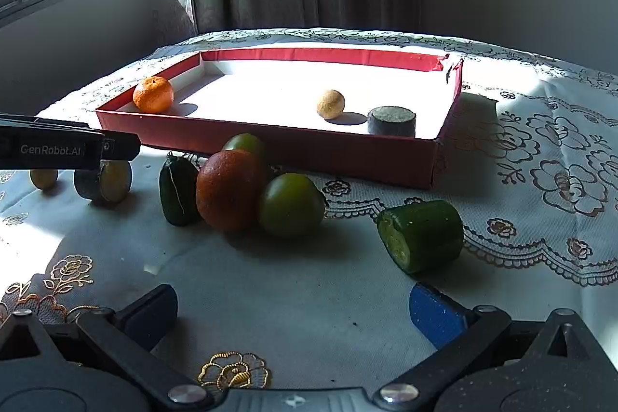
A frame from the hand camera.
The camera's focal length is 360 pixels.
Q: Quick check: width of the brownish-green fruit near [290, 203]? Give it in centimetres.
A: 3.3 centimetres.
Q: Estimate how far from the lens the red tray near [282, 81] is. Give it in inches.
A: 15.1 inches.
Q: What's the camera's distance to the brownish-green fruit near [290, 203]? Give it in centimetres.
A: 18.1 centimetres.
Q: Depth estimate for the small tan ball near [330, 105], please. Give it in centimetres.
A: 29.1 centimetres.
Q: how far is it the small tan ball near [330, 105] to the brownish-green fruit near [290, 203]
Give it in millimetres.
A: 140 millimetres.
